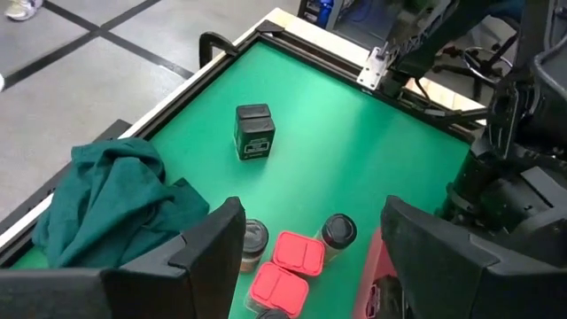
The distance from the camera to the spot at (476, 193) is 30 centimetres.
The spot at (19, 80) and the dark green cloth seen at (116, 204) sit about 180 centimetres from each other.
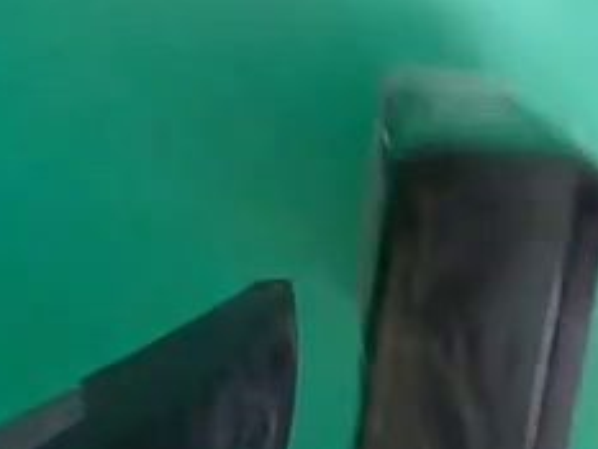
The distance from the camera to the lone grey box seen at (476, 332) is 11 centimetres.
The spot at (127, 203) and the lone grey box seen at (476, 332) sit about 11 centimetres from each other.
